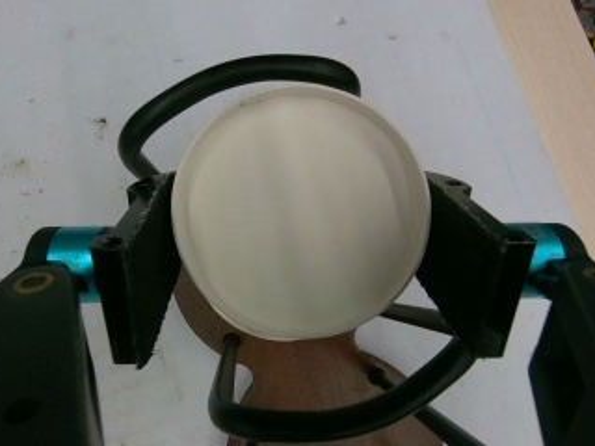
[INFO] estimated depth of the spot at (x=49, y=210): 0.212 metres
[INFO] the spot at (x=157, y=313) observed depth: 0.086 metres
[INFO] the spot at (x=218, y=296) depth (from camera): 0.086 metres
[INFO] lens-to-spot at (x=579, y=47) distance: 0.287 metres
